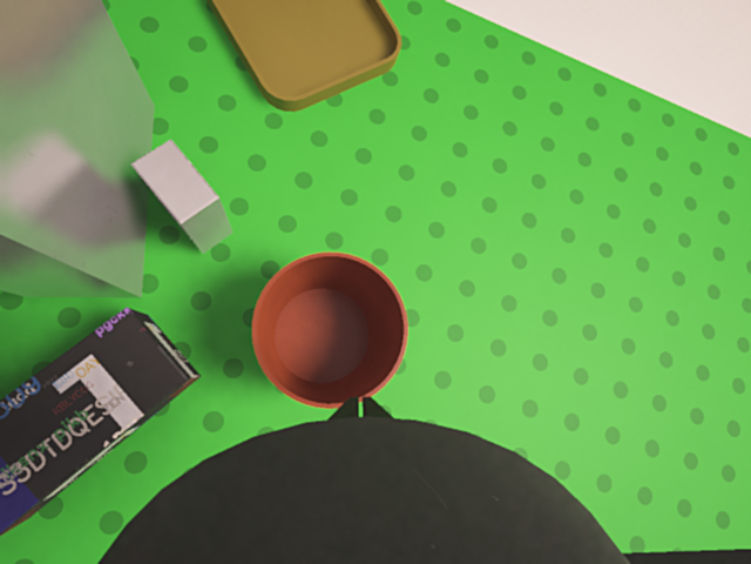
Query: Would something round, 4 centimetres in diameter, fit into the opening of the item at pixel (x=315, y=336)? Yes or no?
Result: Yes
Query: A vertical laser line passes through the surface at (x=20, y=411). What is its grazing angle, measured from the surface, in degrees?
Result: 90
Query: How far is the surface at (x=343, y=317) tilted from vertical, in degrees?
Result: 90
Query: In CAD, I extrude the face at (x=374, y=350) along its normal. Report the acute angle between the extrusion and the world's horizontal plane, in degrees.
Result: 12
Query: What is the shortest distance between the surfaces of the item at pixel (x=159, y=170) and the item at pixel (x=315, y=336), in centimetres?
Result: 4
